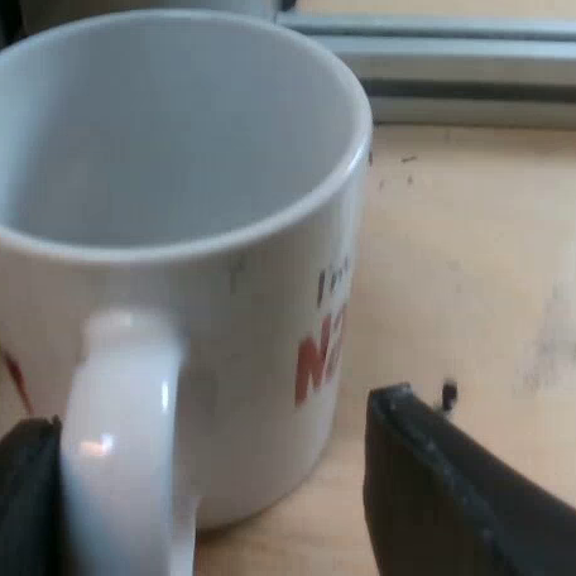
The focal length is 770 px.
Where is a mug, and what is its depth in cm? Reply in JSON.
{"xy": [166, 185], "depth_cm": 19.3}
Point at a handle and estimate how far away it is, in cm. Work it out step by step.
Location: (118, 437)
Endpoints: (61, 442), (174, 442)
Size in the image = 174 - 61 = 113 px
Physical size ≈ 1.7 cm
Depth = focal length × physical size / size in the image = 770 × 1.7 / 113 = 11.6 cm
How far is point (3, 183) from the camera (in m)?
0.160
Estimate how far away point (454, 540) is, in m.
0.097
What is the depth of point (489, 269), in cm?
24.2
